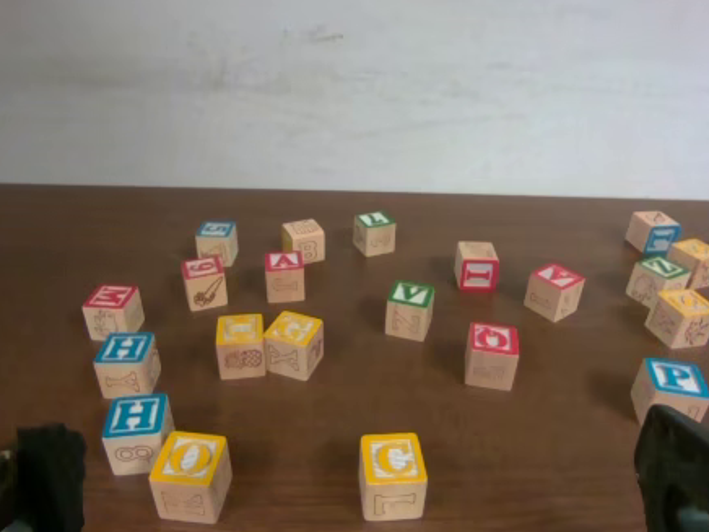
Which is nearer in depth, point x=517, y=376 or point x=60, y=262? point x=517, y=376
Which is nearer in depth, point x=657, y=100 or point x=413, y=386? point x=413, y=386
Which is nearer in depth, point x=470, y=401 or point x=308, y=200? point x=470, y=401
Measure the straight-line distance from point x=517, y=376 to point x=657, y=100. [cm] 39.1 centimetres
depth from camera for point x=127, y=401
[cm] 29.2 centimetres
